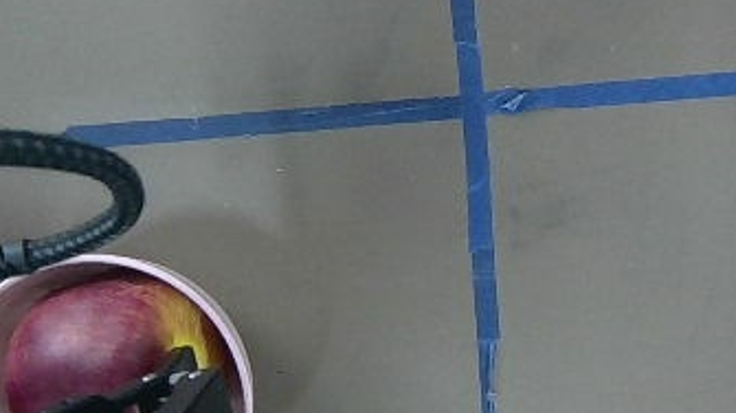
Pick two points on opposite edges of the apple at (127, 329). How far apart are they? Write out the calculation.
Real size ≈ 7.2 cm
Opposite edges: (6, 362), (201, 310)
Apparent size = √((201 − 6)² + (362 − 310)²) = 202 px
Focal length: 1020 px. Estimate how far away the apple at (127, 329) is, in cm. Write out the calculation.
Depth = focal length × real size ÷ apparent size = 1020 × 7.2 ÷ 202 = 36.4 cm
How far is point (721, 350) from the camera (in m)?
0.435
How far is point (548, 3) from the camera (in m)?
0.423
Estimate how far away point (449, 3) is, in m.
0.424
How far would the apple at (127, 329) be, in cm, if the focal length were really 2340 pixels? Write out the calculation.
Depth = focal length × real size ÷ apparent size = 2340 × 7.2 ÷ 202 = 83.4 cm
